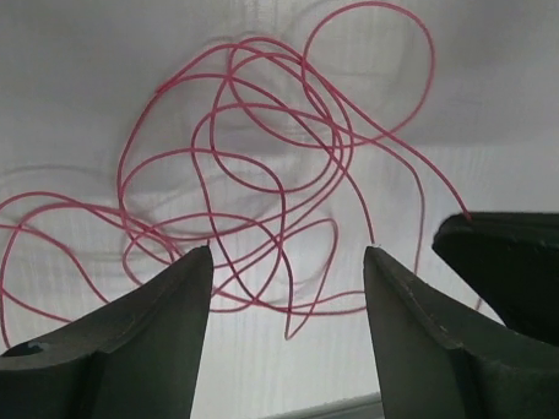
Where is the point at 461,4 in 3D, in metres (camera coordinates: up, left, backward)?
(0.071, -0.062, -0.161)

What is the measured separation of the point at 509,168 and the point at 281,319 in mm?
123

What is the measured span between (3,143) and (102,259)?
53mm

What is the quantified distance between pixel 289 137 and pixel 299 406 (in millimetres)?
159

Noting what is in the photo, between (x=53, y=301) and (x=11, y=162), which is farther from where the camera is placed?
(x=53, y=301)

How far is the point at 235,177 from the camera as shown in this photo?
174 millimetres

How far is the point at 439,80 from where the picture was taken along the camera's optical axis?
0.575 ft

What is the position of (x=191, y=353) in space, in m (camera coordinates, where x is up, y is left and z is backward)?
(-0.036, 0.022, -0.117)

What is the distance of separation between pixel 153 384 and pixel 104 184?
93 millimetres

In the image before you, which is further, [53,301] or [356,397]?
[356,397]

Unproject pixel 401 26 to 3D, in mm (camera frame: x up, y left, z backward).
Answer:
(63, -41, -160)

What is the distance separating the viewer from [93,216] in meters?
0.166

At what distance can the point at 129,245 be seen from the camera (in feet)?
0.578

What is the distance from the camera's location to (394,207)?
0.663ft

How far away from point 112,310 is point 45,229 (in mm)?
88

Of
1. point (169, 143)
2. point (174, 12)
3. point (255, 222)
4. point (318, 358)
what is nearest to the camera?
point (174, 12)

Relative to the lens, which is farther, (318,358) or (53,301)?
(318,358)

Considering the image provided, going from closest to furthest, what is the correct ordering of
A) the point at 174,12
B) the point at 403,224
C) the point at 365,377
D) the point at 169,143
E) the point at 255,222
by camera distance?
the point at 174,12 → the point at 169,143 → the point at 255,222 → the point at 403,224 → the point at 365,377

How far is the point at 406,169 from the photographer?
0.193m

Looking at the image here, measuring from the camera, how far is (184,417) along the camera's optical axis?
0.110 metres

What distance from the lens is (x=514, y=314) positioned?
0.484ft

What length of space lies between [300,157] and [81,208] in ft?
0.261

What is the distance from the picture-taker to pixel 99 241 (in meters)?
0.172
